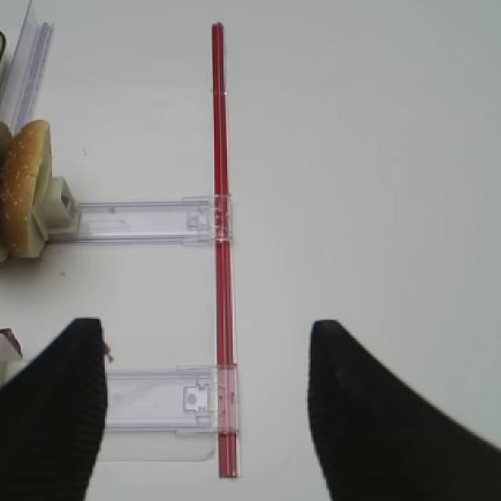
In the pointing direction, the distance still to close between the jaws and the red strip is 23.2 cm.
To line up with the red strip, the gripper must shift right.
